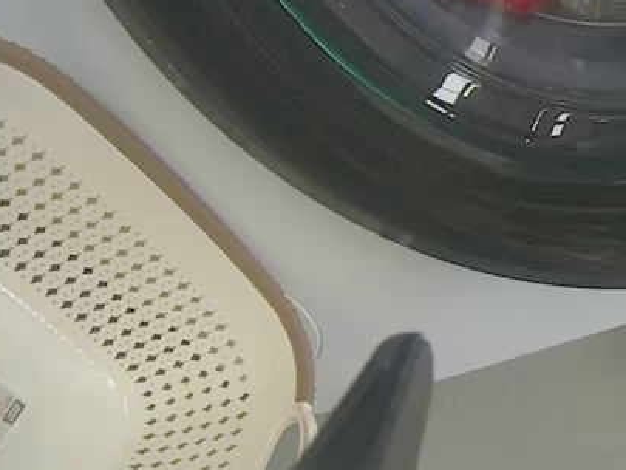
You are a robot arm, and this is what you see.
How much farther into the scene does the point at column 144, row 279 lie than the point at column 71, row 48?
(a) 8 centimeters (b) 16 centimeters
a
the point at column 325, row 22 or the point at column 305, row 407 nearer to camera
(a) the point at column 325, row 22 (b) the point at column 305, row 407
a
camera distance: the point at column 285, row 214 less than the point at column 320, row 354?
(a) No (b) Yes
b
I want to know how far the point at column 337, row 337 is from the camera.
(a) 58 centimeters (b) 29 centimeters
a
